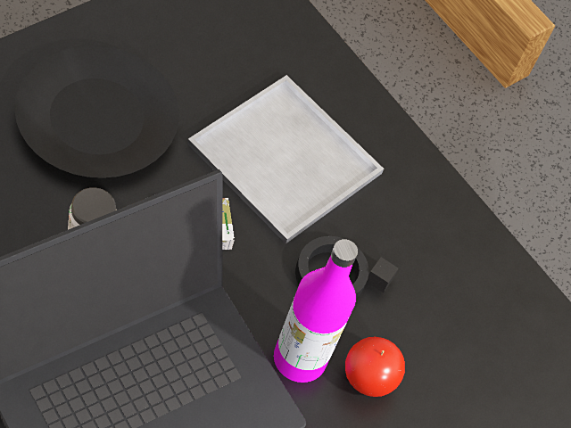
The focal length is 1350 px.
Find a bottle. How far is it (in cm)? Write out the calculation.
Location: (317, 316)
Edges: (294, 298), (346, 322)
Span in pixels = √((346 − 294)² + (322 − 298)²) = 57 px
Real span ≈ 7.5 cm
Distance = focal length × real span ÷ span in pixels = 1350 × 7.5 ÷ 57 = 177.6 cm
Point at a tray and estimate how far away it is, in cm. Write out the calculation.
Location: (285, 158)
Edges: (237, 107), (335, 207)
Span in pixels = √((335 − 237)² + (207 − 107)²) = 140 px
Real span ≈ 22.4 cm
Distance = focal length × real span ÷ span in pixels = 1350 × 22.4 ÷ 140 = 216.0 cm
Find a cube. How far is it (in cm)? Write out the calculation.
Location: (382, 275)
Edges: (374, 286), (389, 263)
Span in pixels = √((389 − 374)² + (286 − 263)²) = 27 px
Real span ≈ 4.2 cm
Distance = focal length × real span ÷ span in pixels = 1350 × 4.2 ÷ 27 = 210.0 cm
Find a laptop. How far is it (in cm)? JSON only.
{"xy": [134, 325], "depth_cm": 186.6}
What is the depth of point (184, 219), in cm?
178.6
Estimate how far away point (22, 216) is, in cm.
194.0
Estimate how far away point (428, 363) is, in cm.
193.0
